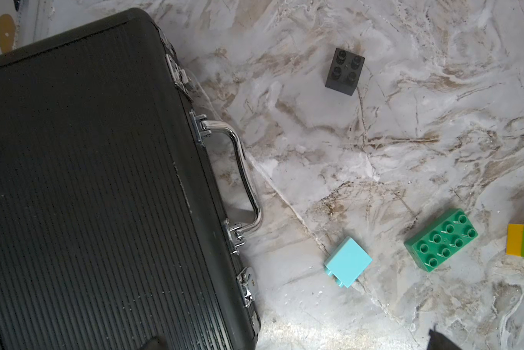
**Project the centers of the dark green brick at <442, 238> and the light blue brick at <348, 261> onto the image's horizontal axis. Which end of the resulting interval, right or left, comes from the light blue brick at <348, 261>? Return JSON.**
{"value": "left"}

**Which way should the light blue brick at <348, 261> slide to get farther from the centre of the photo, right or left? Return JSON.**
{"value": "right"}

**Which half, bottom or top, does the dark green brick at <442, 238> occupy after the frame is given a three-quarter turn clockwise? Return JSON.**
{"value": "top"}

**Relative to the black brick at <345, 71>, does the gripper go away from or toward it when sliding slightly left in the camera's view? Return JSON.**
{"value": "away from"}

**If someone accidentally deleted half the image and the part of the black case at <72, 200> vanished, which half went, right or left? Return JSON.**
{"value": "left"}

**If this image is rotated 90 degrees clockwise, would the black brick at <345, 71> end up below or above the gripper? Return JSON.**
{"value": "below"}

